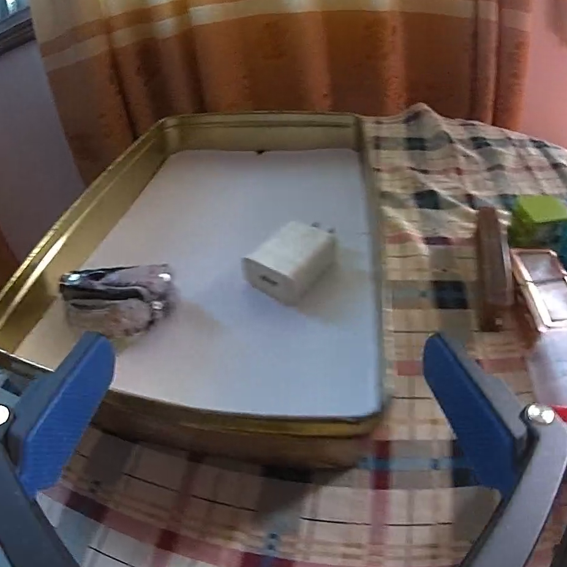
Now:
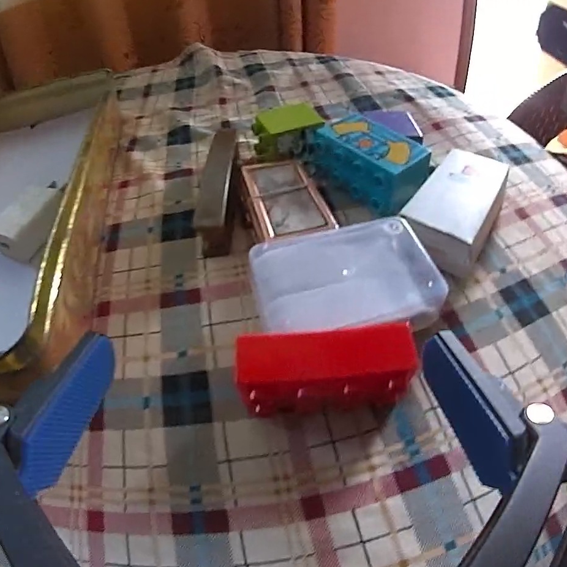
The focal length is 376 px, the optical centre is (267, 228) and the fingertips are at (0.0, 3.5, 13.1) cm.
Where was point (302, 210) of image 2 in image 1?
[564, 299]
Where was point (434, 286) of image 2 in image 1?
out of view
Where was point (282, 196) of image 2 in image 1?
[547, 284]
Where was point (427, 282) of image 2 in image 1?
out of view
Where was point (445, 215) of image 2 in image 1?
out of view
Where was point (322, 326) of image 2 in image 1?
out of view
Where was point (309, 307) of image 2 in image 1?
out of view
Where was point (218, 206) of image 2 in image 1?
[502, 286]
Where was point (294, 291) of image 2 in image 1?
out of view
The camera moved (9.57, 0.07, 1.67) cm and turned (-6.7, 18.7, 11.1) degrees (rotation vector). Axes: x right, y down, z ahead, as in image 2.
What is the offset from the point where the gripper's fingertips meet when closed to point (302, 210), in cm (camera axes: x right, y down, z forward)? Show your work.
In image 1: (564, 299)
Lens distortion: too large to triangulate
Depth by eye ~ 19.7 cm
Right of the camera = (x - centre x) * depth / focal length = (302 - 267) * 19.7 / 376 = 1.8 cm
Down from the camera = (y - centre y) * depth / focal length = (210 - 228) * 19.7 / 376 = -0.9 cm
From the fingertips = (right, down, depth) - fingertips = (1.8, -0.9, 19.7) - (0.0, 3.5, 13.1) = (1.8, -4.4, 6.6) cm
Between the fingers? no
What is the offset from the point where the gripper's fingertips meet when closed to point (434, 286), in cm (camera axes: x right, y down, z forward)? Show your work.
In image 1: out of view, so can't triangulate
Depth by eye ~ 14.7 cm
Right of the camera ~ 7.1 cm
Down from the camera ~ 2.4 cm
From the fingertips = (right, down, depth) - fingertips = (7.1, 2.4, 14.7) - (0.0, 3.5, 13.1) = (7.1, -1.1, 1.6) cm
Between the fingers? no
